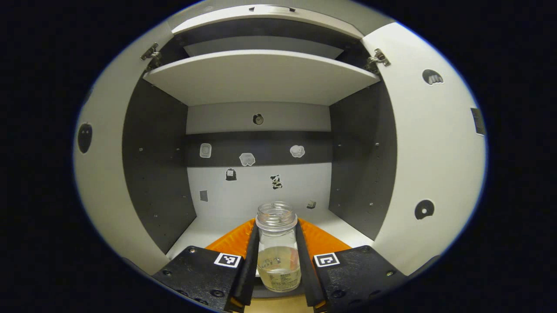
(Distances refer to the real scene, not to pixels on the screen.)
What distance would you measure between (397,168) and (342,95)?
26.6 cm

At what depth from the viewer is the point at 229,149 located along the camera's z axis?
39.4cm

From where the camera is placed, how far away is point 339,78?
231mm

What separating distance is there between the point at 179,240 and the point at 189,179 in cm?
22.3

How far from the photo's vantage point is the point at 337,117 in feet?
1.28

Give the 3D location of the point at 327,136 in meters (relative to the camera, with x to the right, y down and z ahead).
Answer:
(0.163, -0.083, 0.433)

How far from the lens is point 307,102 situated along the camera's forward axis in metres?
0.41

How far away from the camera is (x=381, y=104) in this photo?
0.20 m

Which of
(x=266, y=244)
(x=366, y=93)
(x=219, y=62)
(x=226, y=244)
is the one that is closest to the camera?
(x=226, y=244)

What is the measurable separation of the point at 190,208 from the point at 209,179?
0.13m

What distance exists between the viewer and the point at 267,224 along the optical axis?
0.374ft

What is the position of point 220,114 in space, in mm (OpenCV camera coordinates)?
(-178, -155, 386)

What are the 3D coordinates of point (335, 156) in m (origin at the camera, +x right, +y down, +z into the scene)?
(0.186, -0.008, 0.421)

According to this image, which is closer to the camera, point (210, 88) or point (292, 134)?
point (210, 88)

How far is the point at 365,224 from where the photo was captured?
0.845 feet

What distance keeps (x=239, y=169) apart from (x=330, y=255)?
14.60 inches

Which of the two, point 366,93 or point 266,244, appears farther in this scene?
point 366,93

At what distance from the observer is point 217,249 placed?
0.254ft

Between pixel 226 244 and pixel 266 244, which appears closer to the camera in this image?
pixel 226 244

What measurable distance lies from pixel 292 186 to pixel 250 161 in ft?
0.51

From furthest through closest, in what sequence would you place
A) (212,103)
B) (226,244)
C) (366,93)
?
1. (212,103)
2. (366,93)
3. (226,244)

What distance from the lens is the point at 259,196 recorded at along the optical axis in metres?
0.41

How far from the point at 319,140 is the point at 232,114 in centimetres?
29.1
